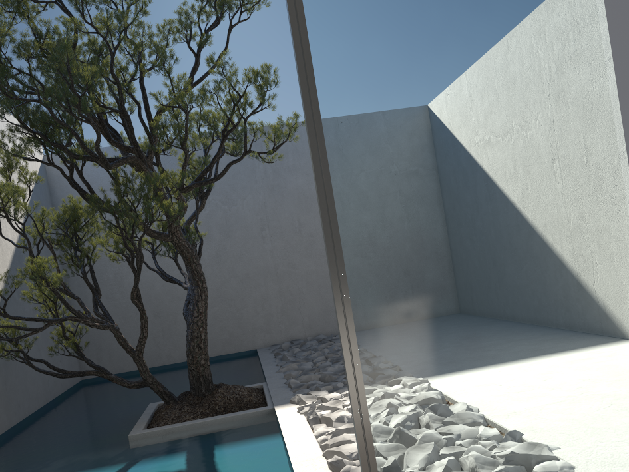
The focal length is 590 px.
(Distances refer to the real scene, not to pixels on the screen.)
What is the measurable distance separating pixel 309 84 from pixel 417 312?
68 cm

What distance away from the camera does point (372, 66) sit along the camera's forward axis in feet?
5.39

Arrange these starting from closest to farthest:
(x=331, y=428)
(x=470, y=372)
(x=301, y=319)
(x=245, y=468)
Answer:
(x=470, y=372), (x=245, y=468), (x=331, y=428), (x=301, y=319)

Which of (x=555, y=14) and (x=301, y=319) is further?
(x=301, y=319)

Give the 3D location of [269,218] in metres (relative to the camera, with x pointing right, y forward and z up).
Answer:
(-0.57, 7.46, 0.22)

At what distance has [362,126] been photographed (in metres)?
1.63

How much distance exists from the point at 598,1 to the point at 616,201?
0.57 meters

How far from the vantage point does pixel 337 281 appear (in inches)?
62.0

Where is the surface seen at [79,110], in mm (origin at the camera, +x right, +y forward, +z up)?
(-1296, 3292, 691)

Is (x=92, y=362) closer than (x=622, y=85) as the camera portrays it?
No

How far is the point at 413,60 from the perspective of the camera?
1.66 metres

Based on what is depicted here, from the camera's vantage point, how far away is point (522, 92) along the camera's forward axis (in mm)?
1697

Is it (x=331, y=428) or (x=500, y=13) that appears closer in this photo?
(x=500, y=13)

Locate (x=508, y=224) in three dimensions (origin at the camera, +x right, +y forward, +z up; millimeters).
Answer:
(544, 1665, 33)

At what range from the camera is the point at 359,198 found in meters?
1.61

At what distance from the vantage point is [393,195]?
1.63 meters

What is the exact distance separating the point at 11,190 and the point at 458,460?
3061 mm

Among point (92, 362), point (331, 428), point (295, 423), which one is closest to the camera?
point (331, 428)

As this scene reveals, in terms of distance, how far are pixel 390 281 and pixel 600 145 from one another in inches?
28.8

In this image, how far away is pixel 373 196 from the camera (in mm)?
1618

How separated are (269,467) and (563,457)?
5.52 feet

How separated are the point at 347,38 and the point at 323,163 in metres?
0.35

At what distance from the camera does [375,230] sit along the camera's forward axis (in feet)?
5.29
